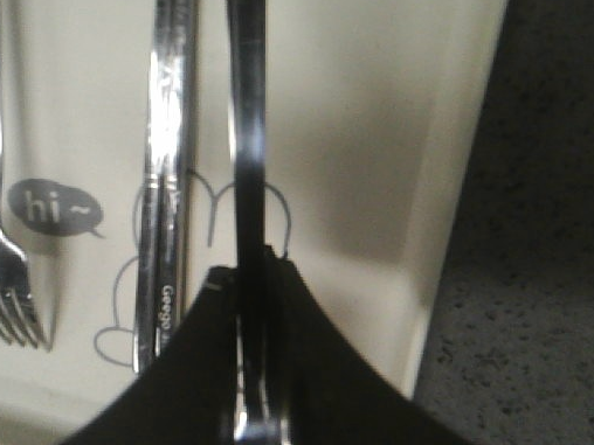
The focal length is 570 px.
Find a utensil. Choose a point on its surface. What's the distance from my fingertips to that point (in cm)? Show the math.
Where the fingertips would meet: pixel (257, 308), depth ≈ 11.7 cm
Utensil: pixel (159, 298), depth ≈ 17.5 cm
Forward = object depth - fingertip depth = 17.5 - 11.7 = 5.8 cm
Right of the fingertips ≈ -2.8 cm
Down from the fingertips ≈ 1.3 cm
Distance = √(forward² + right² + down²) = √(5.8² + (-2.8)² + 1.3²) = 6.6 cm
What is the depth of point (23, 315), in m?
0.180
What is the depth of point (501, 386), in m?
0.161
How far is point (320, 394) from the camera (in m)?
0.070
